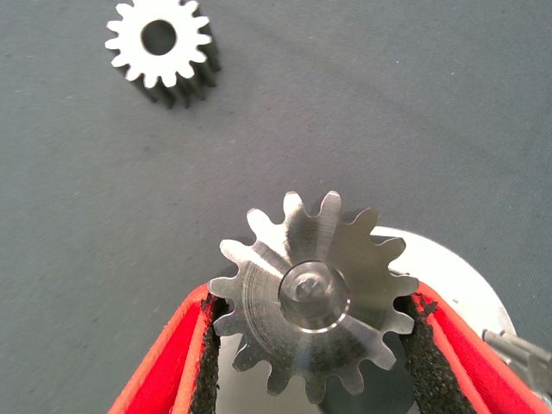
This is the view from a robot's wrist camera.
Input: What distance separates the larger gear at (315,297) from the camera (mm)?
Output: 78 millimeters
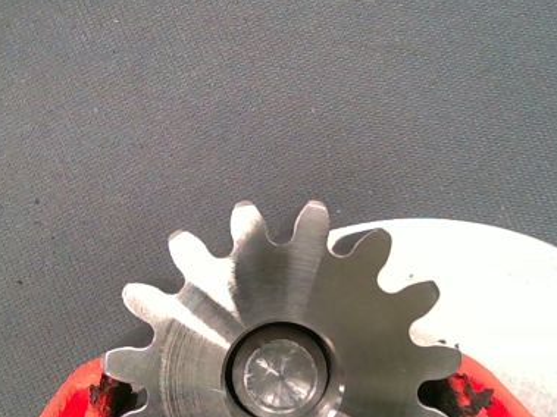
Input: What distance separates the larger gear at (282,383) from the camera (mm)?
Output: 77 millimeters
